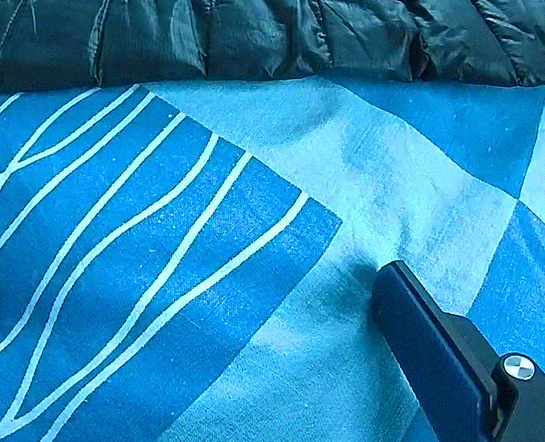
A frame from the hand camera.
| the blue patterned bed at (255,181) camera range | 122 mm. |
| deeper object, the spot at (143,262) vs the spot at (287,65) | The spot at (287,65). |
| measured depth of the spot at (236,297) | 105 mm. |
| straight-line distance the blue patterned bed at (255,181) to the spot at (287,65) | 42 mm. |
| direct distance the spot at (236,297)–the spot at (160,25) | 93 mm. |
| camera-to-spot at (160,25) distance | 139 mm. |
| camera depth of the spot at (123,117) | 127 mm. |
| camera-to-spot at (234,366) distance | 97 mm. |
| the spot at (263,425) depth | 91 mm. |
